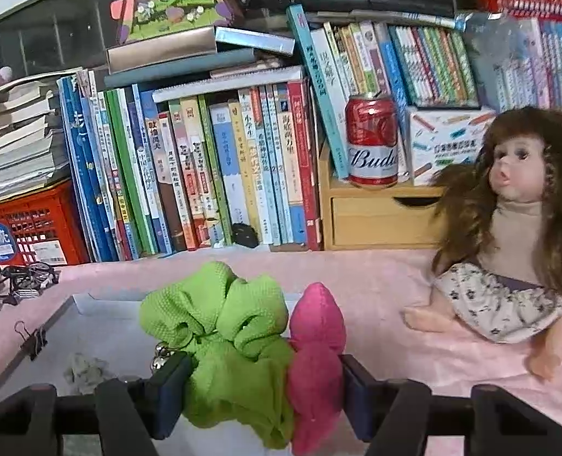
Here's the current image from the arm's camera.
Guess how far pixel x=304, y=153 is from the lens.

51 centimeters

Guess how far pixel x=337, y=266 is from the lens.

51 centimeters

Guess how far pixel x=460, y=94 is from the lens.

51 centimeters

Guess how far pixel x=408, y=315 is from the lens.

37 centimeters

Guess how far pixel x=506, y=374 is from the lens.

31 centimeters

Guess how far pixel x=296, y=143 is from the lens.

51 centimeters

